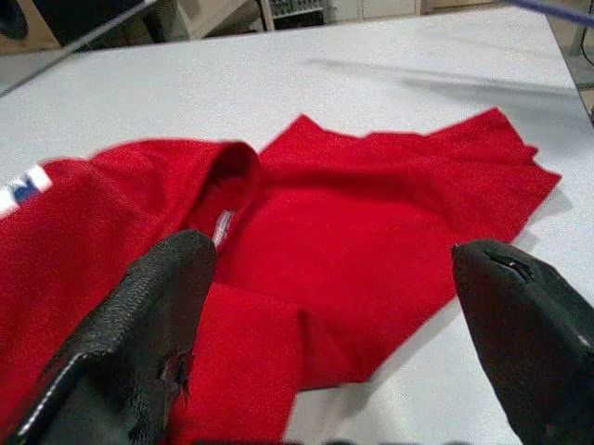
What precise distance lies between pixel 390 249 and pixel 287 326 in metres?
0.080

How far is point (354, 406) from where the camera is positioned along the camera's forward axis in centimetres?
15.9

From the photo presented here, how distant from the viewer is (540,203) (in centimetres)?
21.0

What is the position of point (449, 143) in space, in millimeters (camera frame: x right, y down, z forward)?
(105, -59, 252)

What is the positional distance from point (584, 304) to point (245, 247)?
0.556ft

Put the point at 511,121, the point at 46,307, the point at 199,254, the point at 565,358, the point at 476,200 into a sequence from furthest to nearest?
1. the point at 511,121
2. the point at 476,200
3. the point at 46,307
4. the point at 199,254
5. the point at 565,358

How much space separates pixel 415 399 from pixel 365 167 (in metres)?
0.128

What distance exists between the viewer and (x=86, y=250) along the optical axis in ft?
0.489

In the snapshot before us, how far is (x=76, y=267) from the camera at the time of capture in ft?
0.474

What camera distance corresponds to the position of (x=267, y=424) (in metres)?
0.129

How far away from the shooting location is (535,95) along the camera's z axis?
29.8cm

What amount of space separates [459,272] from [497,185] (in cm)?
13.6

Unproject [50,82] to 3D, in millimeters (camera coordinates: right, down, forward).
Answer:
(-381, -231, 575)

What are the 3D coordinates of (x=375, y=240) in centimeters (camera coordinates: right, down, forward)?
(4.3, 0.6, 20.3)

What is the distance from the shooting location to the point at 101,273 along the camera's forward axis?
5.97 inches

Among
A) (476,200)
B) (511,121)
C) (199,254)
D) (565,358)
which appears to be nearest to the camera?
(565,358)

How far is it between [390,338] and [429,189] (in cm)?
8.7

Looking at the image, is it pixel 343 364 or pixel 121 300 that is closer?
pixel 121 300

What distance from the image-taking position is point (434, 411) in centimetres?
15.1

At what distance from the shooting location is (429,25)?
0.441m

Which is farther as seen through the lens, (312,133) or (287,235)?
(312,133)

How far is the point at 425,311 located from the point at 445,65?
0.942 feet
